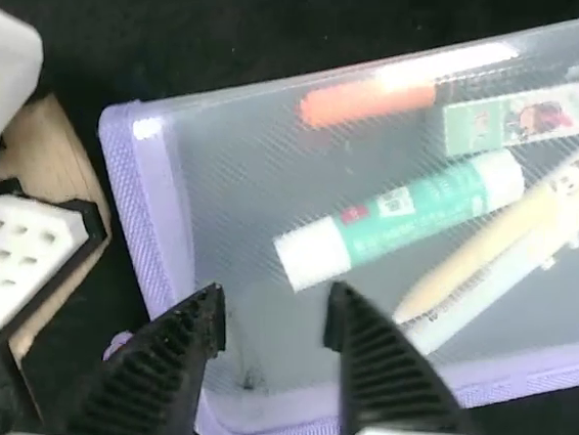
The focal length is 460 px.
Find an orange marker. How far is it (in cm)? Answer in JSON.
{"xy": [367, 102], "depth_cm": 15.9}
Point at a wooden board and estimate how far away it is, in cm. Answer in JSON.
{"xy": [49, 174], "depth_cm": 16.7}
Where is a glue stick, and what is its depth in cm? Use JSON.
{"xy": [397, 215], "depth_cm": 16.8}
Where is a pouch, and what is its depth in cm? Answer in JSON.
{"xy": [235, 174], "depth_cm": 16.4}
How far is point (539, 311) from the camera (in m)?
0.18
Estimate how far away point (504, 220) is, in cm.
17.1
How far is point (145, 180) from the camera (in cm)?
14.4
